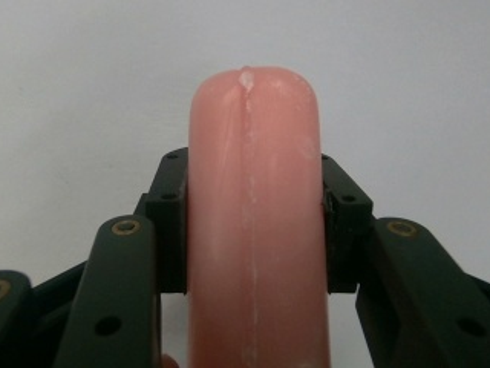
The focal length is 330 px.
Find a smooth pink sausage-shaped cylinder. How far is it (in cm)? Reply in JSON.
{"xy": [256, 233], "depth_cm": 7.4}
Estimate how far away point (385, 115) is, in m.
0.168
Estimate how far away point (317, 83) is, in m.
0.168
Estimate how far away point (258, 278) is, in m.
0.073
